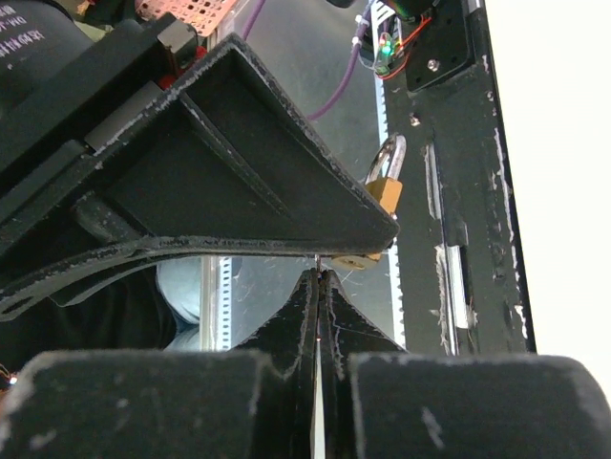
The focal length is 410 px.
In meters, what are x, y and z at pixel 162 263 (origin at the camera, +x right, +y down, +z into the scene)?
(-0.324, 0.077, 0.956)

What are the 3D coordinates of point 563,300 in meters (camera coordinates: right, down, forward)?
(0.182, 0.050, 0.280)

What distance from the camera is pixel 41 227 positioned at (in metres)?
0.106

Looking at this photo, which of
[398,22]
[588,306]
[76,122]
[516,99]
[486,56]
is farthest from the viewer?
[398,22]

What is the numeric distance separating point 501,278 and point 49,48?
0.314 meters

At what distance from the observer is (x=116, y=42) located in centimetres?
11.6

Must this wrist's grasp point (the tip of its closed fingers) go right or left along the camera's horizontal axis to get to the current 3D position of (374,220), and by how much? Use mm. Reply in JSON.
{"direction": "right", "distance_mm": 18}

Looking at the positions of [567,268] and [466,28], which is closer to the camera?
[567,268]

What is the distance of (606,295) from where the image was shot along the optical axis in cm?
26.0

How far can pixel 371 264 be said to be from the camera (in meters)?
0.148

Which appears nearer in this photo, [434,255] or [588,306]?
[588,306]

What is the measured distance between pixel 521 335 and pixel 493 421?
314mm

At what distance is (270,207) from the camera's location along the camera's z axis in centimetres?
13.1

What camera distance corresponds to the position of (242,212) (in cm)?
12.9

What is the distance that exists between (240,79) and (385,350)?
9.2 cm

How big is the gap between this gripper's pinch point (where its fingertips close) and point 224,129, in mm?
60

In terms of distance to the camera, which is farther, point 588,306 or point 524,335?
point 524,335

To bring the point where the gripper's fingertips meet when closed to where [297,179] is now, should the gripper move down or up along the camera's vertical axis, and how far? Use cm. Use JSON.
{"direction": "up", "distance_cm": 3.3}

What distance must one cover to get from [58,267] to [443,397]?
10.2 centimetres

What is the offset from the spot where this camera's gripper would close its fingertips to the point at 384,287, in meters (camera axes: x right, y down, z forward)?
(0.075, 0.041, 0.263)

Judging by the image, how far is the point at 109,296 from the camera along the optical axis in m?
0.900

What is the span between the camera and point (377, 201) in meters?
0.144

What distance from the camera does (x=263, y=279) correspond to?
595mm

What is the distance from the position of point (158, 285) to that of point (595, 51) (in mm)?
897

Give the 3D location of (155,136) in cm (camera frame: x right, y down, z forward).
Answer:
(-4.2, -2.6, 11.9)

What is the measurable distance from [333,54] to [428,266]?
0.306m

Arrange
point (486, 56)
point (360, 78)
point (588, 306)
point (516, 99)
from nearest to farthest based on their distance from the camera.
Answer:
1. point (588, 306)
2. point (516, 99)
3. point (486, 56)
4. point (360, 78)
